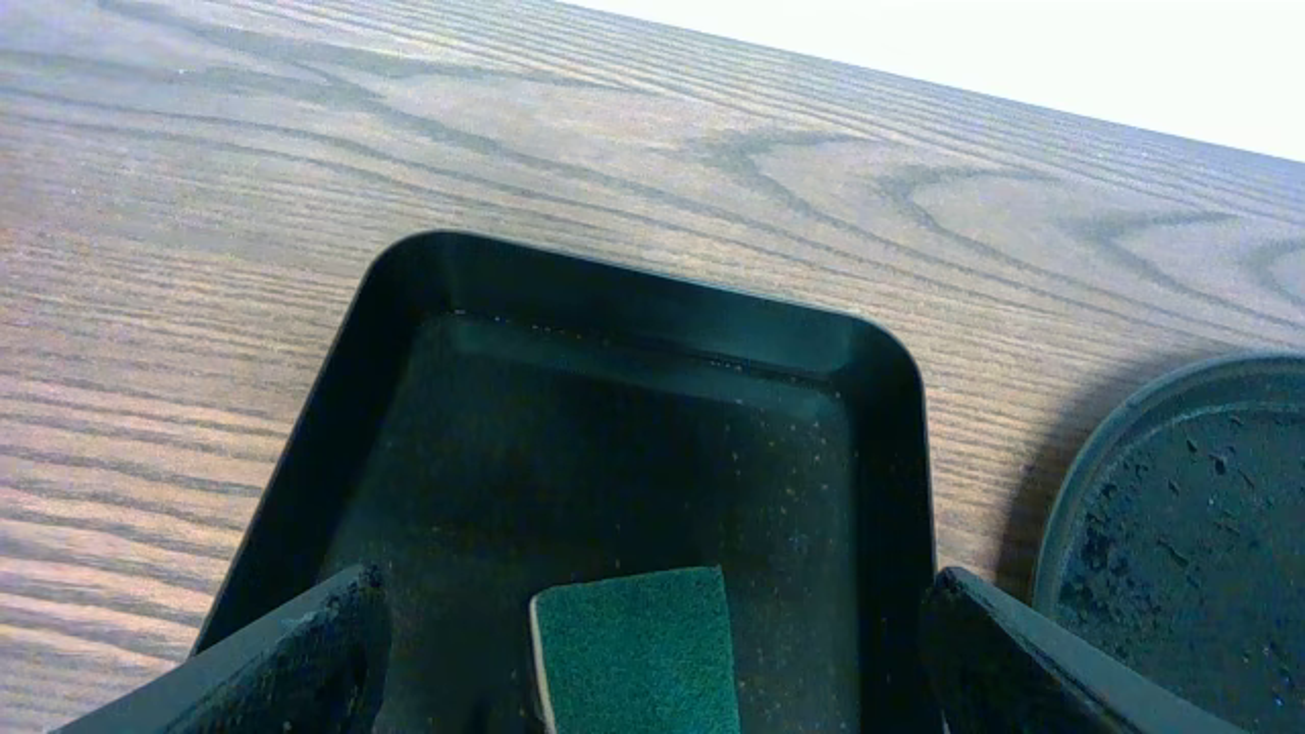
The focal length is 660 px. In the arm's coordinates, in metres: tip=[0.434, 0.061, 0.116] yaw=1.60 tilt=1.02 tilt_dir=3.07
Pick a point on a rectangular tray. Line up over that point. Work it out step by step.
Rectangular tray: at (582, 421)
Where the gripper would land: (593, 680)
Gap right in the image ≈ -0.006 m
Gap up in the image ≈ 0.091 m
Image right, in the arm's axes = (cos(yaw), sin(yaw)) = (cos(1.60), sin(1.60)) = (-0.029, 1.000)
Image up, in the arm's axes = (-sin(yaw), cos(yaw)) = (-1.000, -0.029)
Move = gap right * image right + gap up * image up = -0.006 * (-0.029, 1.000) + 0.091 * (-1.000, -0.029) = (-0.091, -0.009) m
Goal = tip + move = (0.434, 0.061) + (-0.091, -0.009) = (0.343, 0.052) m
Distance to move = sqrt((-0.091)^2 + (-0.009)^2) = 0.091 m
Lined up to begin with (within 0.02 m)? 0.091 >= 0.02, so no
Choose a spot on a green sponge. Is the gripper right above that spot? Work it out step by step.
Green sponge: at (633, 633)
Where the gripper would land: (593, 680)
Gap right in the image ≈ 0.009 m
Gap up in the image ≈ 0.013 m
Image right, in the arm's axes = (cos(yaw), sin(yaw)) = (cos(1.60), sin(1.60)) = (-0.029, 1.000)
Image up, in the arm's axes = (-sin(yaw), cos(yaw)) = (-1.000, -0.029)
Move = gap right * image right + gap up * image up = 0.009 * (-0.029, 1.000) + 0.013 * (-1.000, -0.029) = (-0.013, 0.009) m
Goal = tip + move = (0.434, 0.061) + (-0.013, 0.009) = (0.421, 0.070) m
Distance to move = sqrt((-0.013)^2 + 0.009^2) = 0.016 m
Lined up (within 0.02 m)? 0.016 < 0.02, so yes
